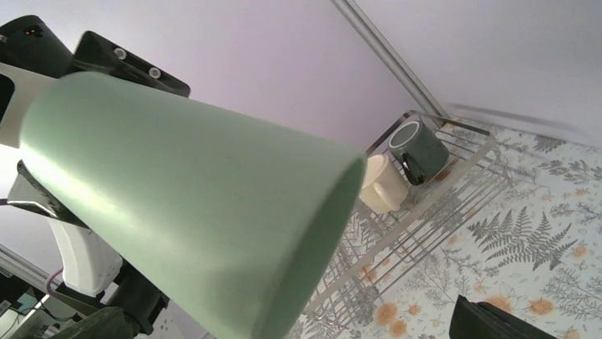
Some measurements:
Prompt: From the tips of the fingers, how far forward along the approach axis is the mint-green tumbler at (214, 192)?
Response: 2.1 cm

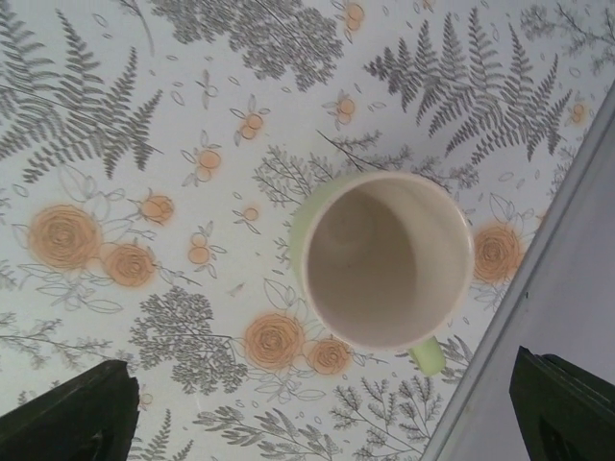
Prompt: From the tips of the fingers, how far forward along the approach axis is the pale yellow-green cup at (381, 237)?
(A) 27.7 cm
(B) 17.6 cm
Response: B

